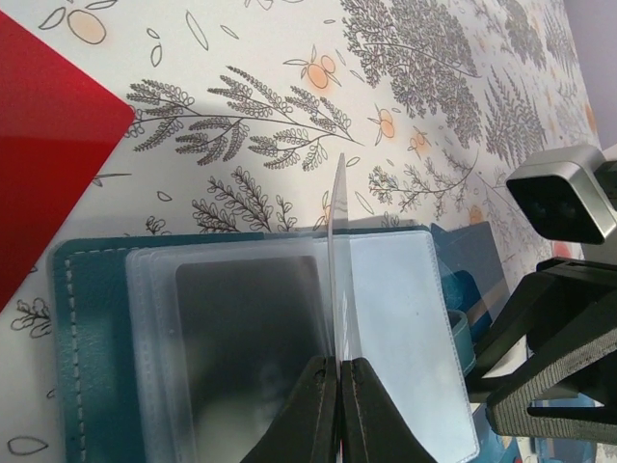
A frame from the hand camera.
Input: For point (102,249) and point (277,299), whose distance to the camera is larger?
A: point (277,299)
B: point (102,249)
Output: A: point (277,299)
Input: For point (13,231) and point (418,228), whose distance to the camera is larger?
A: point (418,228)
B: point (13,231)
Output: A: point (418,228)
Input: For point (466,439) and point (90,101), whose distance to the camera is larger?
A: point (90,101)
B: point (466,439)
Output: B: point (466,439)
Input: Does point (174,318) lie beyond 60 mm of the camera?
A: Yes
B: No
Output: A: Yes
